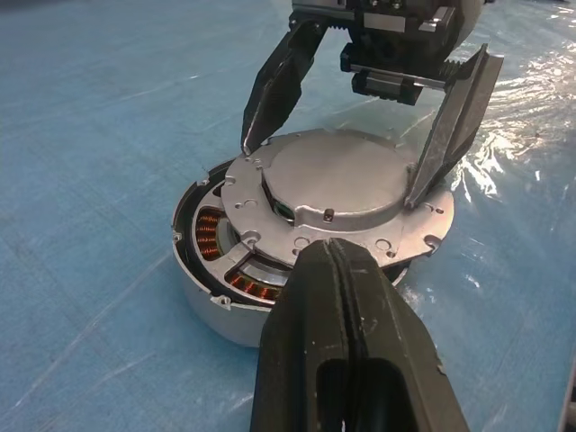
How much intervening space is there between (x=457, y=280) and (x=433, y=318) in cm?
3.0

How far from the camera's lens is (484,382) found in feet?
0.485

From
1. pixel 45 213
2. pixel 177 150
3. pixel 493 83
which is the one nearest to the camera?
pixel 493 83

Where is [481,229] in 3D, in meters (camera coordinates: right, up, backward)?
(0.115, -0.006, -0.211)

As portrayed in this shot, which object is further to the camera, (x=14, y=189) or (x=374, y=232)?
(x=14, y=189)

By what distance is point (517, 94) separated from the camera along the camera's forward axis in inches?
12.99

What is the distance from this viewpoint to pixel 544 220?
22.1 centimetres

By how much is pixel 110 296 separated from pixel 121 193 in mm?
75

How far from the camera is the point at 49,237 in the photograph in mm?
191

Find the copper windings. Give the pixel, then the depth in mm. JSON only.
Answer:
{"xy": [211, 232], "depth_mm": 139}

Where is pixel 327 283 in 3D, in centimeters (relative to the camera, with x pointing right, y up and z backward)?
(0.7, -1.3, -6.9)

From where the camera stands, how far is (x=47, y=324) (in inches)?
6.12

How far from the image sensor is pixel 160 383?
13.8cm

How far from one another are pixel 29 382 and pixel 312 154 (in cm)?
14.6

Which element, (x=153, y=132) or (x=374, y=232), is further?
(x=153, y=132)

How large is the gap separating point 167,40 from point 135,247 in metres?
0.309

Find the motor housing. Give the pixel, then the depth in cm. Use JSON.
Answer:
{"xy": [211, 301], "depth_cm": 12.1}

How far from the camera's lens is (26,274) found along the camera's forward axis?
0.570 feet

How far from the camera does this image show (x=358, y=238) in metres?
0.119
